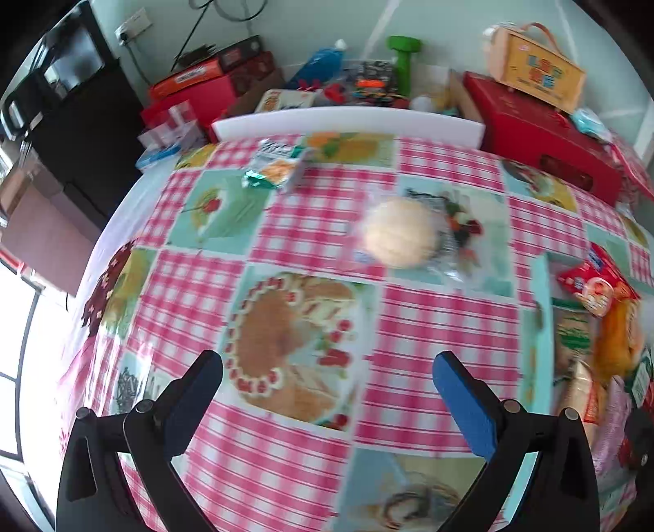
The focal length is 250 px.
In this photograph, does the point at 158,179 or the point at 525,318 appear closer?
the point at 525,318

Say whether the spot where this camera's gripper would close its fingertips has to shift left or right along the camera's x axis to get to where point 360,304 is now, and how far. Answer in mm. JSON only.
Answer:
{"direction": "right", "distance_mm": 27}

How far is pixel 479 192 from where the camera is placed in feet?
0.704

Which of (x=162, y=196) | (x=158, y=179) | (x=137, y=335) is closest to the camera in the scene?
(x=137, y=335)

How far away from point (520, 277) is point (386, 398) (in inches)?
6.41

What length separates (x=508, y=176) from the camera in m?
0.215

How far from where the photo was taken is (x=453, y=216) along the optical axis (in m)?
0.213

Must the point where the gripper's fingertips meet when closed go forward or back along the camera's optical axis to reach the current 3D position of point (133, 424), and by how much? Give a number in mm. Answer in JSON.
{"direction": "back", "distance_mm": 79}

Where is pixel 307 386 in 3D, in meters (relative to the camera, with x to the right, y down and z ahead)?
(-0.013, 0.076, 0.170)

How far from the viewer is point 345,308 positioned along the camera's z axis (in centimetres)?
19.3

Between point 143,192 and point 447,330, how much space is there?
0.470 metres

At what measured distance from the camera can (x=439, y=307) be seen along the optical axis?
0.599 feet

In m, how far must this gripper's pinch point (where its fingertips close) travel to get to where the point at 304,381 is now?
0.058

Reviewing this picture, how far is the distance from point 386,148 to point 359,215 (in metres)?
0.101

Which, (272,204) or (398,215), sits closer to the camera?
(398,215)

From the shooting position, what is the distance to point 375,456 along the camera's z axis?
0.140 meters

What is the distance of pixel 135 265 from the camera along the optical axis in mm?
249

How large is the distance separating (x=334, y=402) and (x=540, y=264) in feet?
0.669

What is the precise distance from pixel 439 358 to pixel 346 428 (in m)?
0.092

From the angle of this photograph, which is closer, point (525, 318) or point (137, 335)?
point (525, 318)

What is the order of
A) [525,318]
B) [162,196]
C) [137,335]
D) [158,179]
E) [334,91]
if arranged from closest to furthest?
[525,318], [137,335], [162,196], [158,179], [334,91]

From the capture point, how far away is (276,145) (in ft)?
0.790

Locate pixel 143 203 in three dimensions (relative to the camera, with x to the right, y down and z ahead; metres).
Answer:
(-0.287, -0.122, 0.305)

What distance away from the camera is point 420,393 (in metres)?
0.157

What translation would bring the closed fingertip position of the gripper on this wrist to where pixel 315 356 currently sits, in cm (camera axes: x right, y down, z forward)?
(-0.8, 2.0, 4.8)

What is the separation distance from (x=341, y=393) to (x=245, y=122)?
1.253 ft

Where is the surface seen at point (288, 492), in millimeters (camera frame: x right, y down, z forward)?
(-27, 153, 133)
